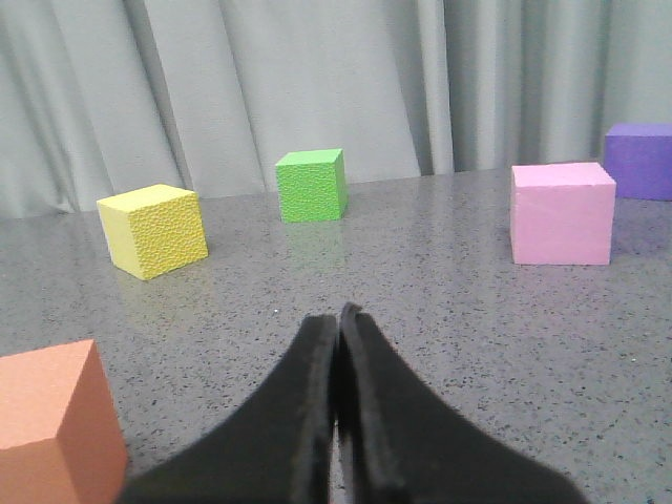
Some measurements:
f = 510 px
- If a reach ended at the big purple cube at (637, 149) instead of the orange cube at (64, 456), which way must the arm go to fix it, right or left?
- Left.
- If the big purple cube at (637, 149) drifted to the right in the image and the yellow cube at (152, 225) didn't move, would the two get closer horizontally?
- No.
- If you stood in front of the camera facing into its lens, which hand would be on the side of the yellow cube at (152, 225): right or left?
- Right.
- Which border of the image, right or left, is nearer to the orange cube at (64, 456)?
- Left.
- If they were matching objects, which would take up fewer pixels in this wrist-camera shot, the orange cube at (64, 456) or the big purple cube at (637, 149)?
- The big purple cube.
